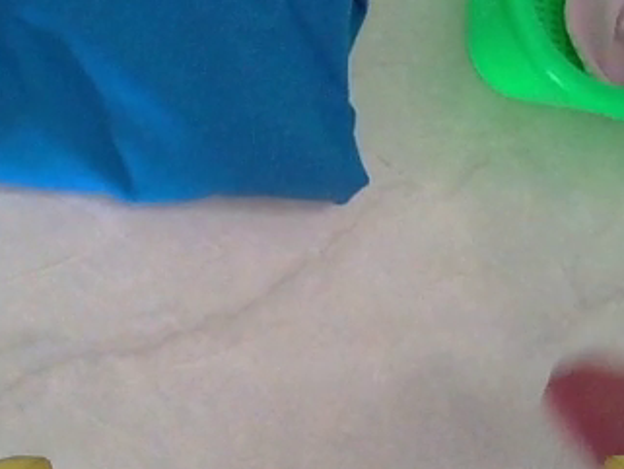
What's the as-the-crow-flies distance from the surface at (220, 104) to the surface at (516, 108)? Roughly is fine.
0.20 meters
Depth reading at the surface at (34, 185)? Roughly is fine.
0.35 meters
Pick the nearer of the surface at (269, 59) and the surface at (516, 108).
the surface at (269, 59)
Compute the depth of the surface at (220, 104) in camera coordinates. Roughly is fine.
0.36 meters
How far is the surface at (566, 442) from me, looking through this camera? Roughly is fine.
0.45 meters
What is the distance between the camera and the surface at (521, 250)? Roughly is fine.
0.46 meters
